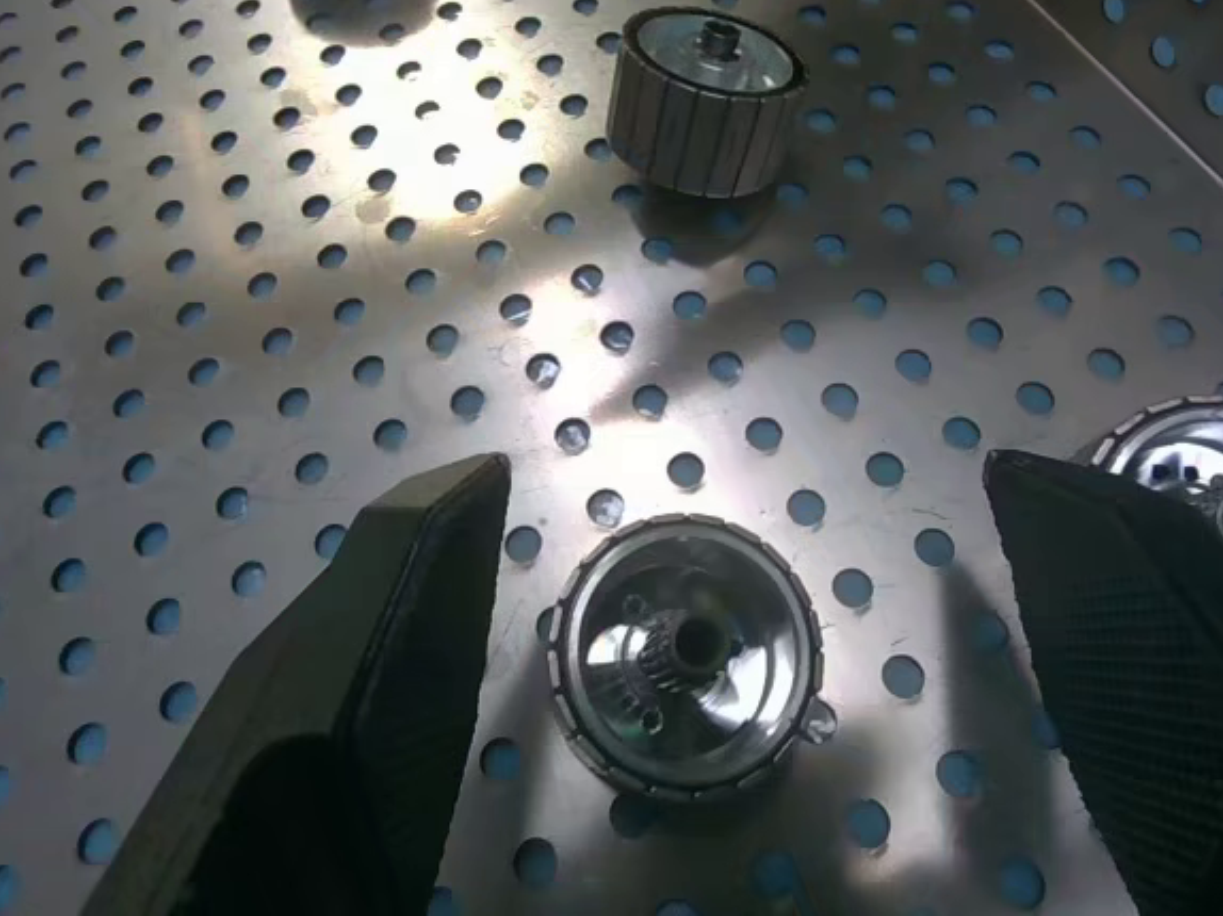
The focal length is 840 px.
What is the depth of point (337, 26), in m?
0.199
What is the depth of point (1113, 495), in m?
0.081
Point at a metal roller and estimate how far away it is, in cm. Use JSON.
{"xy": [706, 96], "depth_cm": 14.4}
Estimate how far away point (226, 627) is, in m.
0.134
